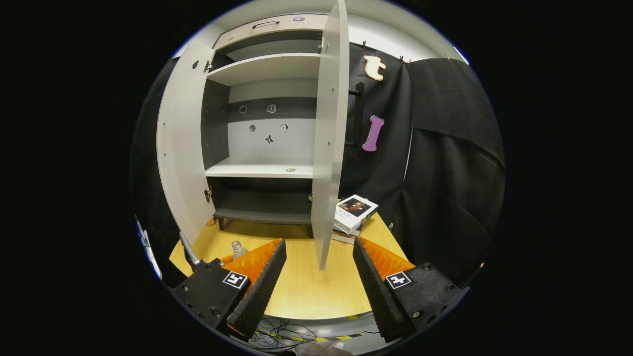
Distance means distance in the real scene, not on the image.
The spot at 218,238 and the spot at 238,95 are 777 mm apart.
The camera is separated from the spot at 377,267 by 90 mm.
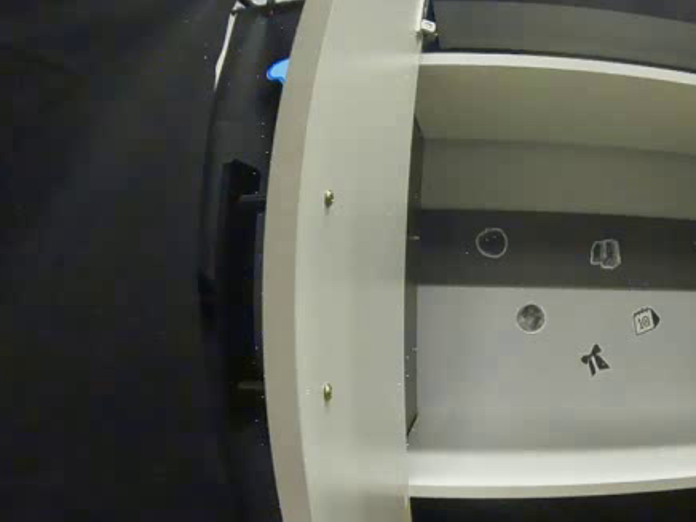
The spot at 237,93 and the spot at 412,383 are 883 mm apart.
The camera is separated from the spot at 355,27 by 259 mm.
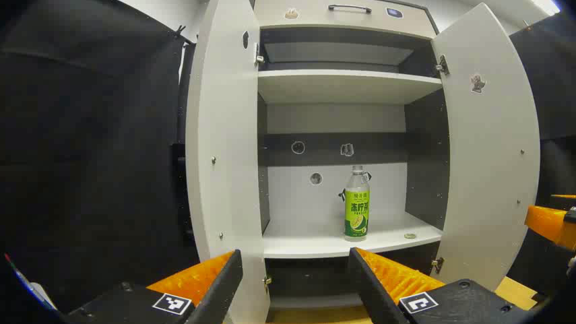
The spot at 120,128 and the spot at 322,31 are 813 mm apart.
The camera is separated from the spot at 120,128 by 669 mm.
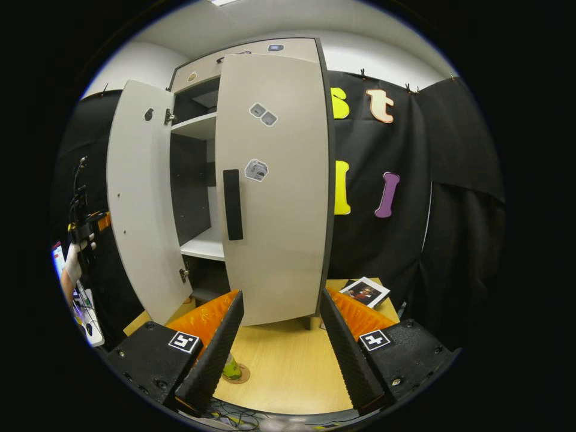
The spot at 185,221 and the spot at 202,352 are 591 mm apart.
The camera is separated from the spot at 207,182 by 680 mm.
